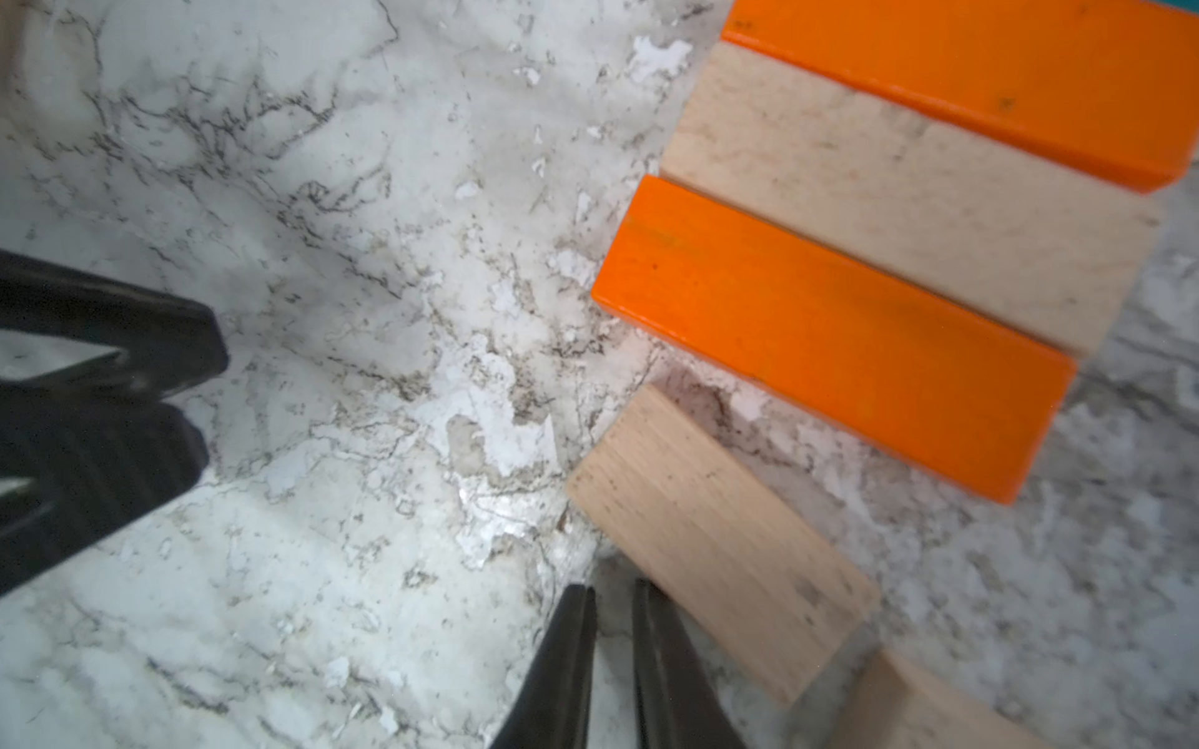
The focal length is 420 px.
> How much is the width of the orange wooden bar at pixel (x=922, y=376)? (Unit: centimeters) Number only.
3
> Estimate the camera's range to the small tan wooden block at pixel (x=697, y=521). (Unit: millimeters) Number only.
85
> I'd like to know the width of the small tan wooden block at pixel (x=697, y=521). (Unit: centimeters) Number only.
3
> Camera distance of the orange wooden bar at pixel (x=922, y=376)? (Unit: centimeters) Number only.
8
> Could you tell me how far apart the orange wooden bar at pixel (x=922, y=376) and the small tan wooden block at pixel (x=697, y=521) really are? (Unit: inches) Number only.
2
